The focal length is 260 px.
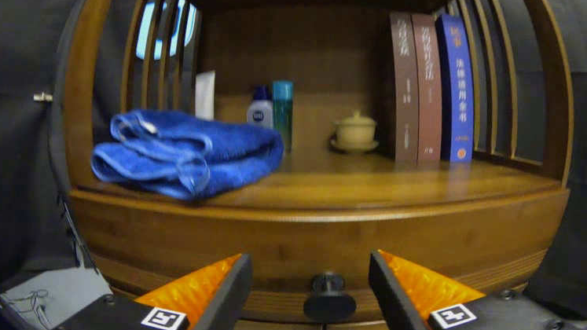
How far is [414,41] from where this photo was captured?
32.1 centimetres

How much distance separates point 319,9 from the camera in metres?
0.476

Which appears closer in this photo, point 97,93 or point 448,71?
point 448,71

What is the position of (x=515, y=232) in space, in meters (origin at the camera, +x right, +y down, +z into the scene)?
(0.210, 0.079, 0.169)

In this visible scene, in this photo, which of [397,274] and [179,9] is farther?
[179,9]

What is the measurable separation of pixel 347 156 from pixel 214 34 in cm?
43.3

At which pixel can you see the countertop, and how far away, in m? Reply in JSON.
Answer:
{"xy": [367, 185], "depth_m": 0.247}

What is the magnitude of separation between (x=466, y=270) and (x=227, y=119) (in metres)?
0.523

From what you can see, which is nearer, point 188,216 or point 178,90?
point 188,216

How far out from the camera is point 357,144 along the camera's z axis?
0.437m

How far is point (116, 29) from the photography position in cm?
76.6

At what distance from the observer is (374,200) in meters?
0.201

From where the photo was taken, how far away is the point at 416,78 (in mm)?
333

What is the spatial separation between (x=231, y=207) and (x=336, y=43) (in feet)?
1.538

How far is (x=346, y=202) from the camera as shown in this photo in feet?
0.660

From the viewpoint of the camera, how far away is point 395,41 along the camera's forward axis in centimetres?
32.5

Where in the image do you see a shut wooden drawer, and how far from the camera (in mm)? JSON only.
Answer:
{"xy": [320, 250], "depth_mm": 184}

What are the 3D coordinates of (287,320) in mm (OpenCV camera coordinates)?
(-8, 150, 179)

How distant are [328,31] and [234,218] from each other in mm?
497
